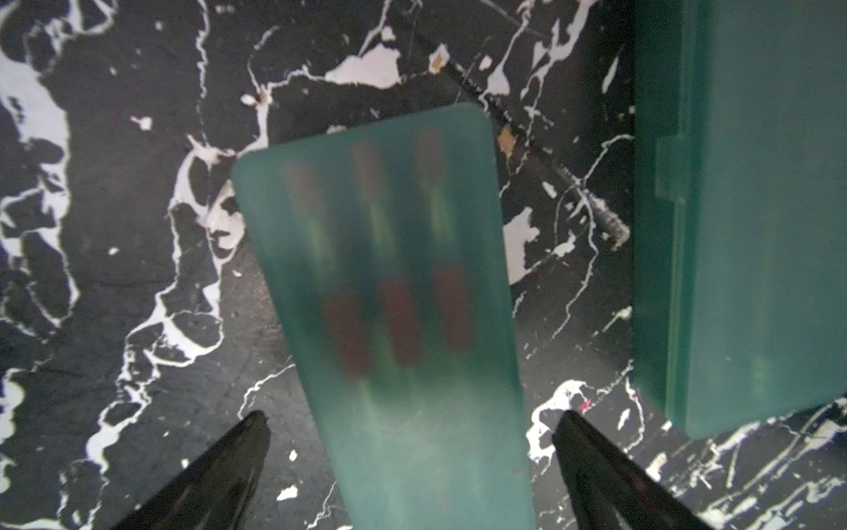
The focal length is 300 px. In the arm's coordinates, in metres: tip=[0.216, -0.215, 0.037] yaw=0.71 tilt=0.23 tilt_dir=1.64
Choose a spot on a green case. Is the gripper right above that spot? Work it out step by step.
Green case: at (739, 230)
Spot straight below the gripper: (404, 370)
Error right in the image ~ 0.100 m
Error up in the image ~ 0.058 m
Image right, in the arm's axes = (cos(yaw), sin(yaw)) = (cos(0.71), sin(0.71)) = (0.758, 0.652)
Image up, in the arm's axes = (-sin(yaw), cos(yaw)) = (-0.652, 0.758)
Move = error right * image right + error up * image up = 0.100 * (0.758, 0.652) + 0.058 * (-0.652, 0.758) = (0.038, 0.109) m
Goal = tip + move = (0.216, -0.215) + (0.038, 0.109) = (0.254, -0.106) m
Distance to move = sqrt(0.038**2 + 0.109**2) = 0.115 m
Lined up (within 0.02 m)? 0.115 >= 0.02, so no
